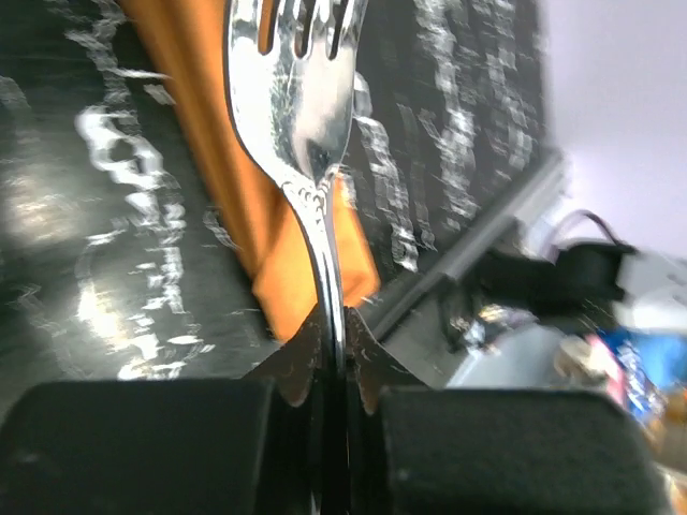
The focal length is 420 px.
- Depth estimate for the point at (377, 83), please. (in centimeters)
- 32.5 centimeters
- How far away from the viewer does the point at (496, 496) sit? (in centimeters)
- 2.9 centimeters
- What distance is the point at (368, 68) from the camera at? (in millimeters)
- 317 millimeters
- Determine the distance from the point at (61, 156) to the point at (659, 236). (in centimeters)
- 78.0 centimeters
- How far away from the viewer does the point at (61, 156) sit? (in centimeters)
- 18.2 centimeters
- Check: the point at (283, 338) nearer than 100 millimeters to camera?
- no
